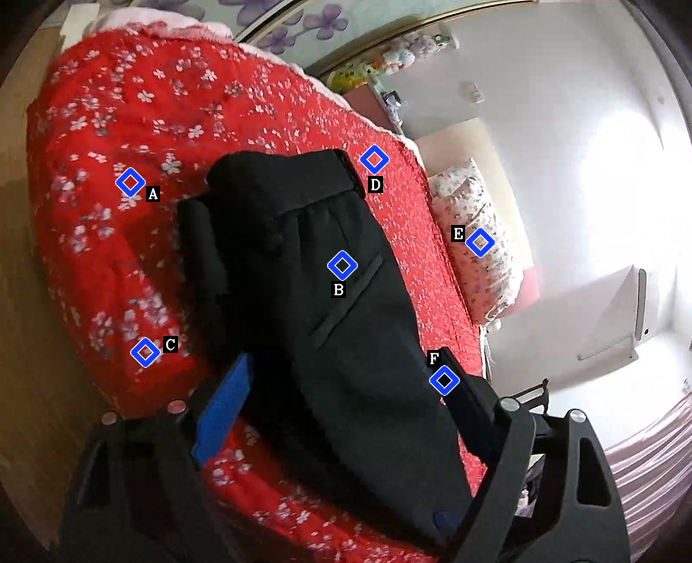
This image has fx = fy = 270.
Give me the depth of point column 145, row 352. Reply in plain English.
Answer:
The camera is 85 millimetres from point column 145, row 352.
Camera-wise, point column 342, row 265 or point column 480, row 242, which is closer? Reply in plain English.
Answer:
Point column 342, row 265 is closer.
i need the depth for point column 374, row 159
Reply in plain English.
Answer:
It's roughly 541 millimetres from the lens.
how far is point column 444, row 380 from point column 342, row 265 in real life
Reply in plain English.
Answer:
Just about 105 millimetres.
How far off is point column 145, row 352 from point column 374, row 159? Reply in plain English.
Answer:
Straight line: 569 millimetres.
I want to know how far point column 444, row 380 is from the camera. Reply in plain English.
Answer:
Its depth is about 99 millimetres.
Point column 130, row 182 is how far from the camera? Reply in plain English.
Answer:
It's 91 millimetres away.
